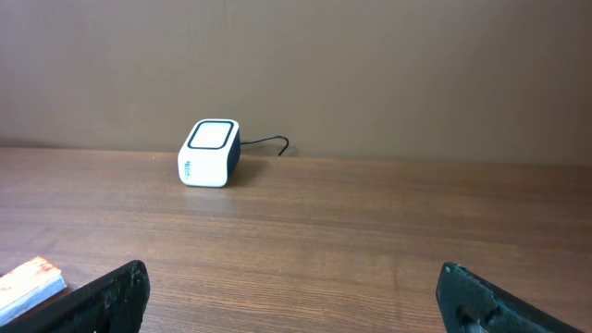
Measured from the camera, the spot at pixel <546, 297> is 303 mm away.
The estimated distance from the spot at pixel <306, 277> to the spot at pixel <546, 297> is 245 mm.
The distance between the lens and the spot at pixel <421, 48> is 519 mm.
The spot at pixel <368, 194> is at a depth of 491 mm.
From the spot at pixel <368, 194> to the spot at pixel <105, 228> it is 397 mm.
The estimated depth of the spot at pixel <431, 27> from the camera is 502 mm.
